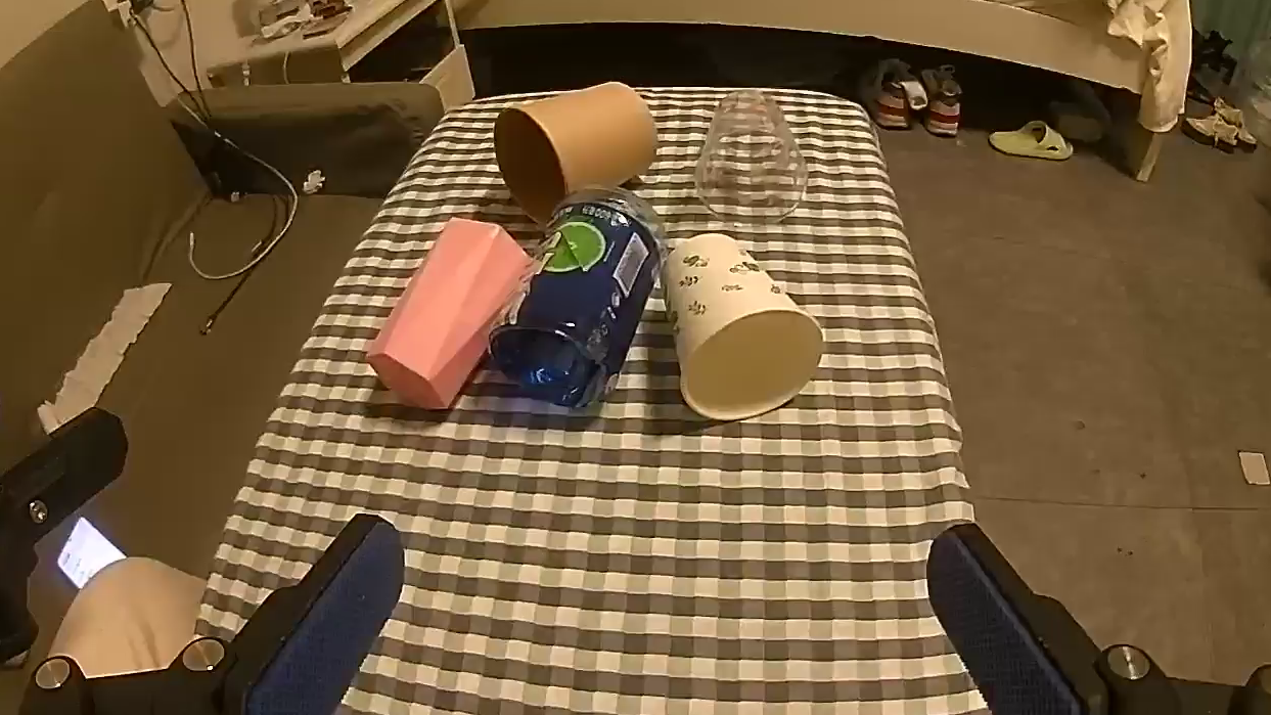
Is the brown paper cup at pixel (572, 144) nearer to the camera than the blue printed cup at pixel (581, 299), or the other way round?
Going with the blue printed cup.
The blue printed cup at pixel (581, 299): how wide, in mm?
Just about 59 mm.
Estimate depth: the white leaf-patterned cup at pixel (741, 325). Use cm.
27.9 cm, roughly.
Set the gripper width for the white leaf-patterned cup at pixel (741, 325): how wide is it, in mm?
Close to 62 mm.
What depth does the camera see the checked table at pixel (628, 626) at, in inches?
It's roughly 10.0 in from the lens.
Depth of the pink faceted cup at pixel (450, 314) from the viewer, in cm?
Roughly 31.4 cm.
